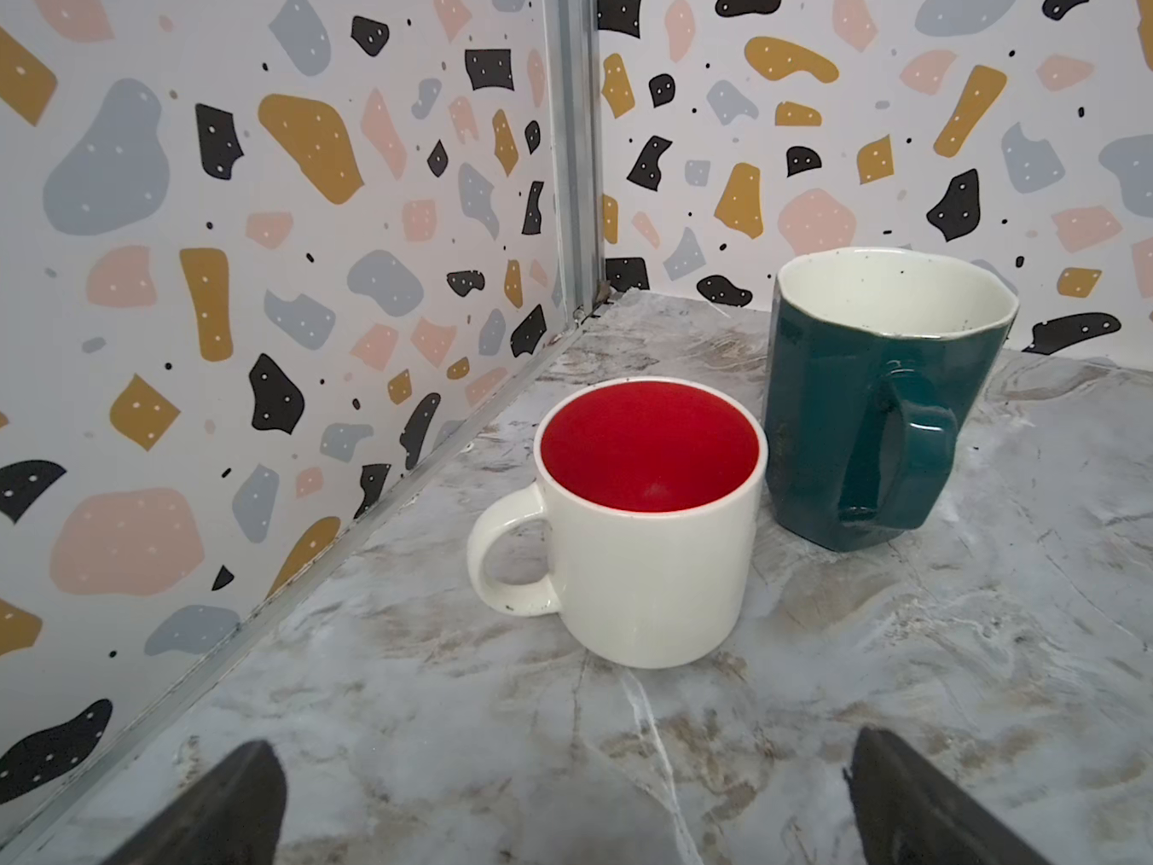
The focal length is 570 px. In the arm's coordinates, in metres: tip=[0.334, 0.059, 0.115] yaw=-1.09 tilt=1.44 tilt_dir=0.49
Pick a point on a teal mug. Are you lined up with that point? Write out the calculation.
Teal mug: at (877, 405)
Where the gripper would land if lowered vertically: below the image
Gap right in the image ≈ 0.111 m
Gap up in the image ≈ 0.128 m
Image right, in the arm's axes = (cos(yaw), sin(yaw)) = (cos(-1.09), sin(-1.09)) = (0.462, -0.887)
Image up, in the arm's axes = (-sin(yaw), cos(yaw)) = (0.887, 0.462)
Move = gap right × image right + gap up × image up = 0.111 × (0.462, -0.887) + 0.128 × (0.887, 0.462) = (0.165, -0.039) m
Target = tip + move = (0.334, 0.059) + (0.165, -0.039) = (0.499, 0.020) m
Length of the move = √(0.165² + (-0.039)²) = 0.170 m
Lined up (within 0.02 m)? 0.170 ≥ 0.02, so no
